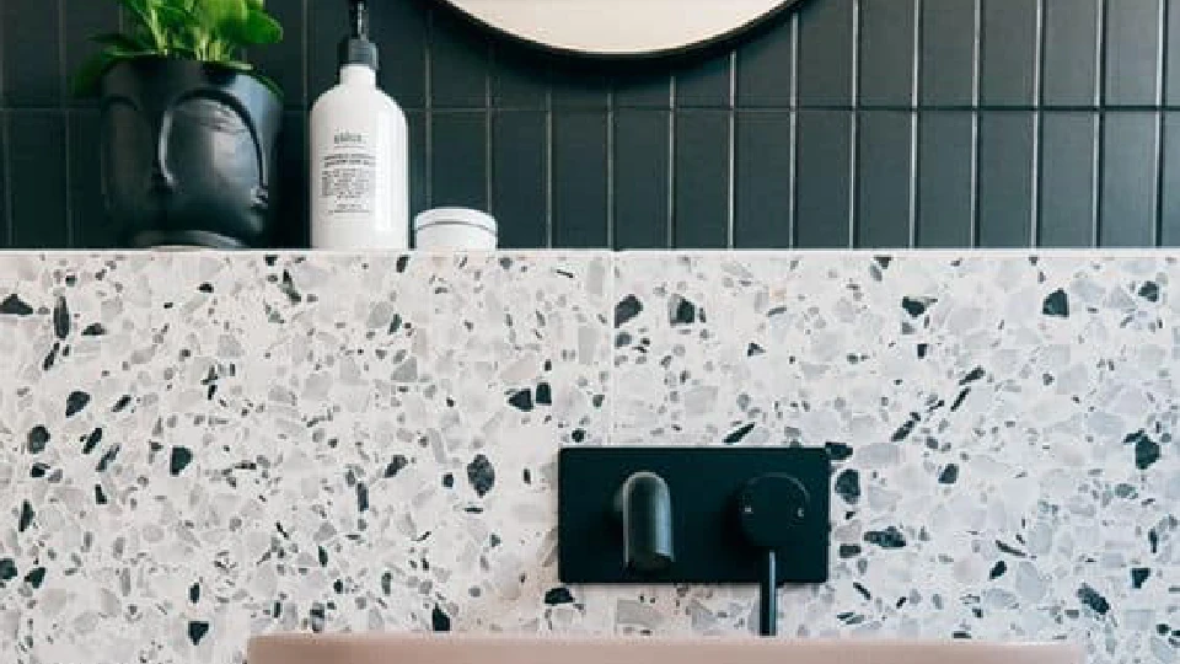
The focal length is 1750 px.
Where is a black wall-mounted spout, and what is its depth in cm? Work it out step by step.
Location: (645, 523)
Edges: (641, 471), (650, 573)
Size in pixels = √((650 − 641)² + (573 − 471)²) = 102 px
Real size ≈ 6.7 cm
Distance from the camera = focal length × real size ÷ size in pixels = 1750 × 6.7 ÷ 102 = 115.0 cm
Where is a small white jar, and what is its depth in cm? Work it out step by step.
Location: (455, 230)
Edges: (414, 229), (495, 231)
Size in pixels = √((495 − 414)² + (231 − 229)²) = 81 px
Real size ≈ 5.9 cm
Distance from the camera = focal length × real size ÷ size in pixels = 1750 × 5.9 ÷ 81 = 127.5 cm
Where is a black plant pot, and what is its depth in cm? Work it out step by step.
Location: (188, 154)
Edges: (144, 58), (232, 247)
Size in pixels = √((232 − 144)² + (247 − 58)²) = 208 px
Real size ≈ 14.8 cm
Distance from the camera = focal length × real size ÷ size in pixels = 1750 × 14.8 ÷ 208 = 124.5 cm
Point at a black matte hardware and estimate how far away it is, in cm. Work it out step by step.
Location: (691, 515)
Edges: (558, 513), (826, 515)
Size in pixels = √((826 − 558)² + (515 − 513)²) = 268 px
Real size ≈ 18.3 cm
Distance from the camera = focal length × real size ÷ size in pixels = 1750 × 18.3 ÷ 268 = 119.5 cm
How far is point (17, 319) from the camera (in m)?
1.20
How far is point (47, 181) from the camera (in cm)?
139.9
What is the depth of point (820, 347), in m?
1.20
